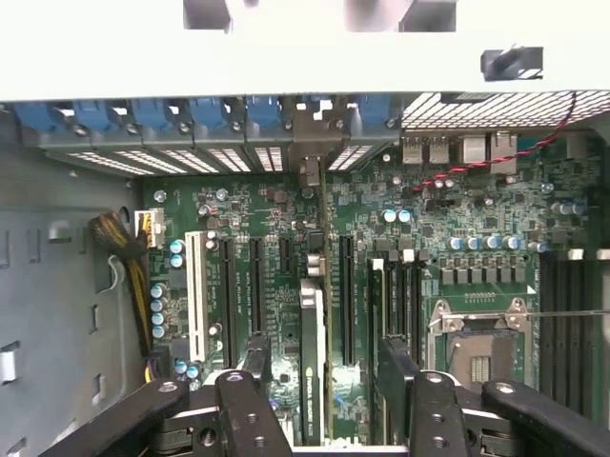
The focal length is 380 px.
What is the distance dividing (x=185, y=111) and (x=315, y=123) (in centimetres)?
5.0

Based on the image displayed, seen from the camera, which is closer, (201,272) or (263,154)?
(263,154)

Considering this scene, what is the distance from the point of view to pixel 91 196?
19.7 centimetres

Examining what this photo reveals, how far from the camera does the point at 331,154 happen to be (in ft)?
0.600

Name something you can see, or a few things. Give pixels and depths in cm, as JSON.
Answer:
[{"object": "gpu", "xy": [314, 328], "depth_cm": 19.1}, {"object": "green motherboard", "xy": [267, 219], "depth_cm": 25.8}, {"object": "CPU socket", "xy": [480, 347], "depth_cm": 26.5}]

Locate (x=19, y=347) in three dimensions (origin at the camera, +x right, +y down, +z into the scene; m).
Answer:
(-0.110, 0.044, 0.143)

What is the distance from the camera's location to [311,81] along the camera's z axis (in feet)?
0.350

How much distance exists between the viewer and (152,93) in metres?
0.105

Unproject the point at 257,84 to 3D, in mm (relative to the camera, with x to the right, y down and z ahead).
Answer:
(-13, -42, 106)

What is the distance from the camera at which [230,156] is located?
182 mm

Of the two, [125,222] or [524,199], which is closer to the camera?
[125,222]

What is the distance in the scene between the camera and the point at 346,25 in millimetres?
270

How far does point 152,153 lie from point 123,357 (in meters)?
0.137

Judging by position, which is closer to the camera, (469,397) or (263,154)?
(469,397)

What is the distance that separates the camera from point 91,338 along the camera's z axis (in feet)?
0.644

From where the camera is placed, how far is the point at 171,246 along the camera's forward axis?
248mm

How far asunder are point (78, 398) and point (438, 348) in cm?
22.2

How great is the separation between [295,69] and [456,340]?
0.746 feet
